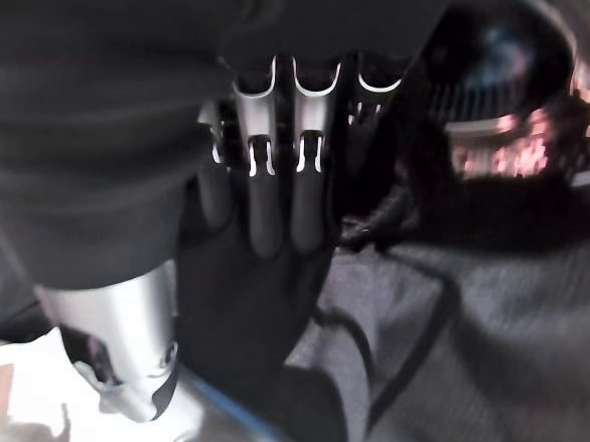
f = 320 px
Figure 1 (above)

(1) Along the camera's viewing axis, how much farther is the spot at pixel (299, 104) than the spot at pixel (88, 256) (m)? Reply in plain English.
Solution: Around 0.038 m, I think.
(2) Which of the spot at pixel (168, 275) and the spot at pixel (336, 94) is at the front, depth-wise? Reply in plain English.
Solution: The spot at pixel (168, 275), it seems.
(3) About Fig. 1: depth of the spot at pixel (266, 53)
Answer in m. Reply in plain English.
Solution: Around 0.067 m.
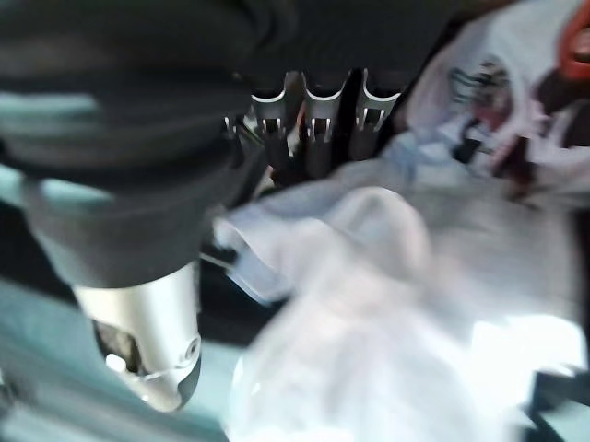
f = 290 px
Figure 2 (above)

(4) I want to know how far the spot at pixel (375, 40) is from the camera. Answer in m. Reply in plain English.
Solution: About 0.062 m from the camera.
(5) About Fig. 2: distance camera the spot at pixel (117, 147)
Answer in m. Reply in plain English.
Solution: The camera is 0.047 m from the spot at pixel (117, 147).
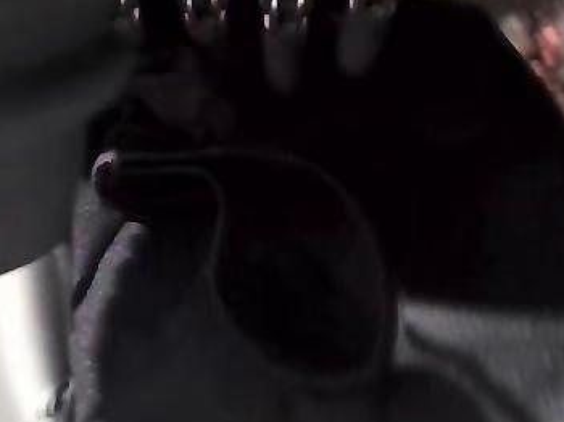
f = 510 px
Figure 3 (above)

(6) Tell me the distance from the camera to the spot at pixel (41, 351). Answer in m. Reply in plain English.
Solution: The spot at pixel (41, 351) sits about 0.078 m away.
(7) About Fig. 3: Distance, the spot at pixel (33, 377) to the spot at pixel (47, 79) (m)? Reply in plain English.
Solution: Best guess: 0.050 m.
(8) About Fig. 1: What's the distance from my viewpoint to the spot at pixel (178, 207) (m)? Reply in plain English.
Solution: Roughly 0.066 m.
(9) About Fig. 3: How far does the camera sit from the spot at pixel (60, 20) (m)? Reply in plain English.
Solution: I'd estimate 0.053 m.
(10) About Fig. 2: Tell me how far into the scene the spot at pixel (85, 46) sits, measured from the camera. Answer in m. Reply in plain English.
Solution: About 0.037 m.
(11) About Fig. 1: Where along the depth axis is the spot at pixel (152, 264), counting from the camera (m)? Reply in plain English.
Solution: Somewhere near 0.068 m.
